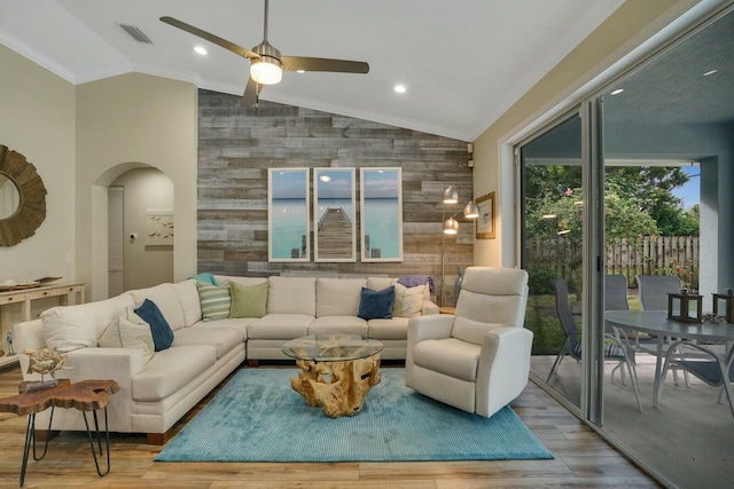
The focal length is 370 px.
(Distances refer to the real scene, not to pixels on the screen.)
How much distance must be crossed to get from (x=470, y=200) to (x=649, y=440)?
333 cm

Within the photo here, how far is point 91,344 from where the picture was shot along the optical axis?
2561 millimetres

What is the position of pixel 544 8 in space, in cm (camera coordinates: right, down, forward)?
(119, -158, 246)

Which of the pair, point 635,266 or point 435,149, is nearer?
point 635,266

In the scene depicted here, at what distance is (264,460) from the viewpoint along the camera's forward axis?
2.18 meters

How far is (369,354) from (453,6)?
8.48 ft

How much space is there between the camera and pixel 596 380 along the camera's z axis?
2.63m

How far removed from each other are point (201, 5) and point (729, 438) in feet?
14.9

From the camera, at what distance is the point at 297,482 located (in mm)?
1993

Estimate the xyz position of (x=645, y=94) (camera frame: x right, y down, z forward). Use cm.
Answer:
(166, -89, 218)

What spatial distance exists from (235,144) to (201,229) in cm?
124

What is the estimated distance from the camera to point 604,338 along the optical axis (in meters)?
2.56

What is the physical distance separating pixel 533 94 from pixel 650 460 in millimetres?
2860

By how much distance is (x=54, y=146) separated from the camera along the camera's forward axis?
4.57 meters

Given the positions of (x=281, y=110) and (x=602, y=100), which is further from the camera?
(x=281, y=110)

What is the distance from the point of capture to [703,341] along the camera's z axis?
184cm

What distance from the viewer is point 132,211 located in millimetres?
5902

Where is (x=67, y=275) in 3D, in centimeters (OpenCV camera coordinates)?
(-390, 40, 477)

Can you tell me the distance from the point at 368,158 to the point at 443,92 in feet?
4.57

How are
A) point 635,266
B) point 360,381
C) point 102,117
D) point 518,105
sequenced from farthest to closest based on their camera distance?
point 102,117 → point 518,105 → point 360,381 → point 635,266

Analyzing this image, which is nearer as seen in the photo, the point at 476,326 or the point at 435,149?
the point at 476,326

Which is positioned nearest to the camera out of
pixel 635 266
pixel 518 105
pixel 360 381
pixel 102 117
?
pixel 635 266

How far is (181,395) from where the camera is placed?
8.47 feet
